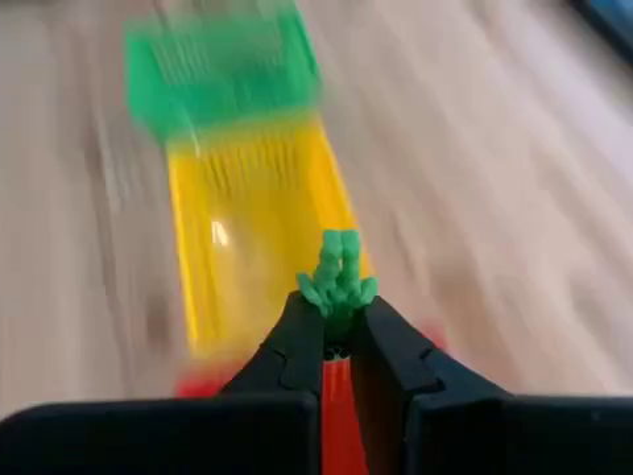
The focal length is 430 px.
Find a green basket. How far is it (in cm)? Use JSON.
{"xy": [223, 70], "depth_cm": 41.4}
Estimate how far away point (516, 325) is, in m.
0.303
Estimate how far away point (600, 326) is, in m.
0.301
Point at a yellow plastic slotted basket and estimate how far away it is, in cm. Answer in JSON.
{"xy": [256, 184], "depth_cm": 34.8}
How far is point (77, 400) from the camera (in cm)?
28.3
